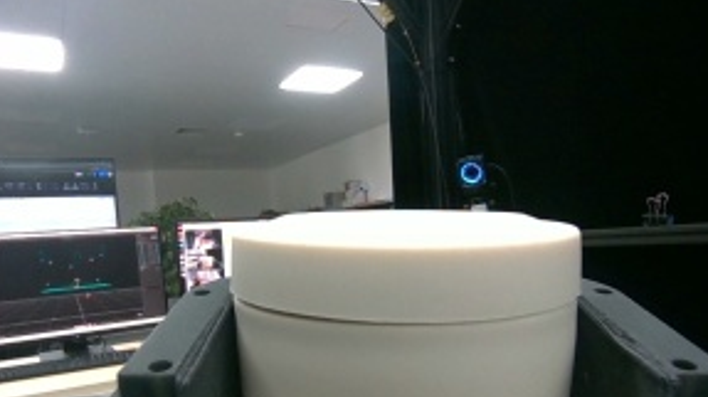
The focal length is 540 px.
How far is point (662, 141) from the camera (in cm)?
90.9
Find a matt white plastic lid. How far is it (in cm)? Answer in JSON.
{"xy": [405, 302], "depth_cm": 7.2}
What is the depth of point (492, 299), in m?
0.07
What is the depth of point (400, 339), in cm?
7.3
